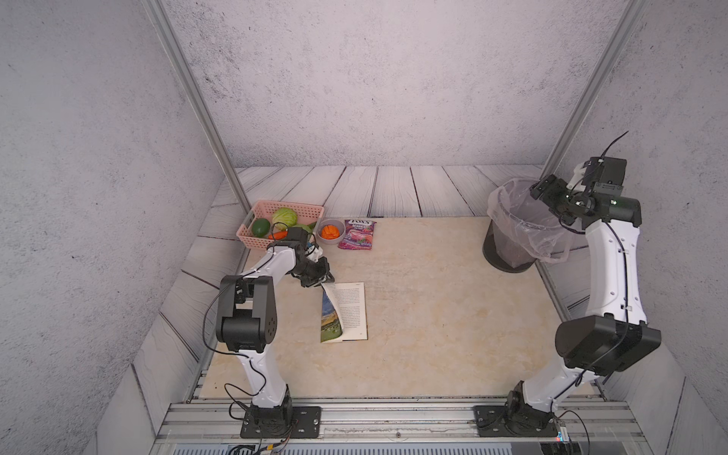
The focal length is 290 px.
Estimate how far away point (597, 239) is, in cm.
49.9
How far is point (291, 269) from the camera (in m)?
0.708
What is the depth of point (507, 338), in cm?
89.8
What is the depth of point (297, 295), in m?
0.999
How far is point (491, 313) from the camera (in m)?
0.951
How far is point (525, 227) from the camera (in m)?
0.851
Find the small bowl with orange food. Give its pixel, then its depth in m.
(327, 232), 1.101 m
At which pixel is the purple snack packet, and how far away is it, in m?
(358, 235), 1.147 m
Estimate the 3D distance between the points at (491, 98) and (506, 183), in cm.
27.6
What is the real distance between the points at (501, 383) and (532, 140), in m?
0.802
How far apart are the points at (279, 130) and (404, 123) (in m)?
0.422
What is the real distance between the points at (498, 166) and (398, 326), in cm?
70.1
